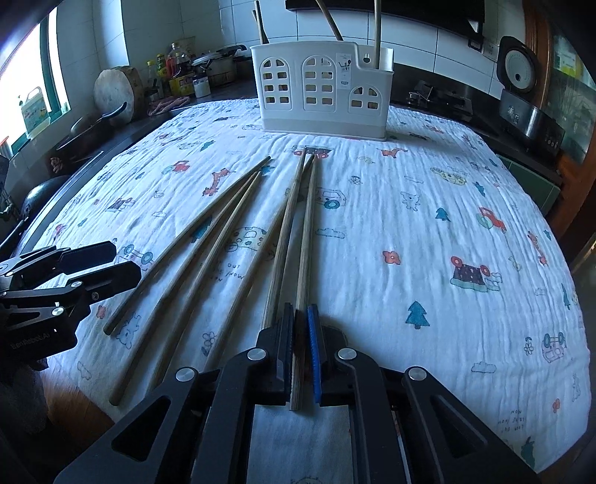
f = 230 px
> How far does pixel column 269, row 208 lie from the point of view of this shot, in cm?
19.0 cm
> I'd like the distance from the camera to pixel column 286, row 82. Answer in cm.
24.9 cm
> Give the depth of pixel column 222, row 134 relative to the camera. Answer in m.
0.324 m
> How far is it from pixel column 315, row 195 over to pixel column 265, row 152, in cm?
11.1 cm
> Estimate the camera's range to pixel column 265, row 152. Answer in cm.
26.1 cm
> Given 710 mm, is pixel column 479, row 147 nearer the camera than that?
yes
